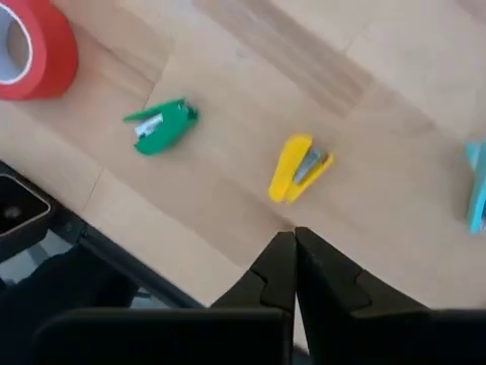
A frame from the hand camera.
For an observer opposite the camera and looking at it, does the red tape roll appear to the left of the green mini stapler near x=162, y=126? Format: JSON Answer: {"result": "no"}
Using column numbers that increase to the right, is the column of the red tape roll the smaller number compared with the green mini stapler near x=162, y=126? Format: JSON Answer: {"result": "yes"}
